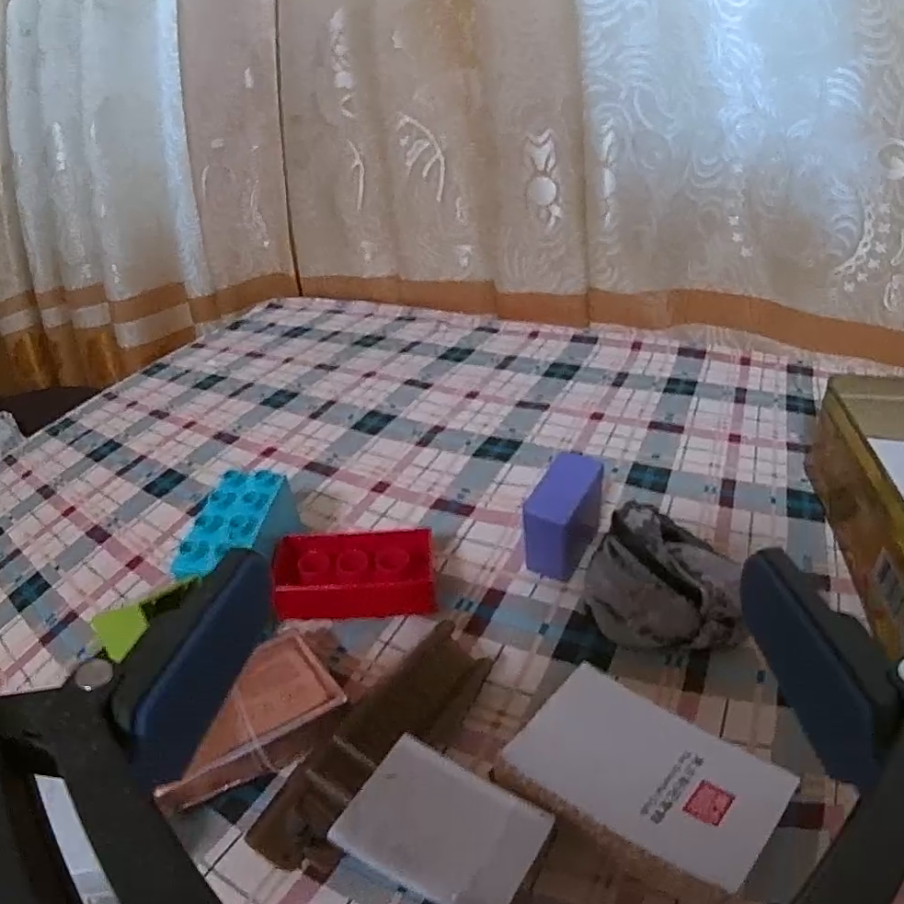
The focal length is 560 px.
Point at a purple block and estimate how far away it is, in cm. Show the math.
Position in the image: (561, 512)
Opposite edges: (554, 580), (567, 453)
Size in pixels = sqrt((567 - 554)^2 + (580 - 453)^2) = 128 px
Physical size: about 5.1 cm
Distance = focal length * physical size / size in pixels = 560 * 5.1 / 128 = 22.3 cm
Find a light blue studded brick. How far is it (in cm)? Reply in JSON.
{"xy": [231, 523], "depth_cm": 19.4}
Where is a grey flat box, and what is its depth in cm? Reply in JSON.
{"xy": [442, 831], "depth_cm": 10.6}
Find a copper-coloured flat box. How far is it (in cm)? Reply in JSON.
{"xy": [264, 720], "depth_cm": 14.3}
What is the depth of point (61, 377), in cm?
79.2
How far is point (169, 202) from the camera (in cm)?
52.6
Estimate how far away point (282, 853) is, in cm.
10.4
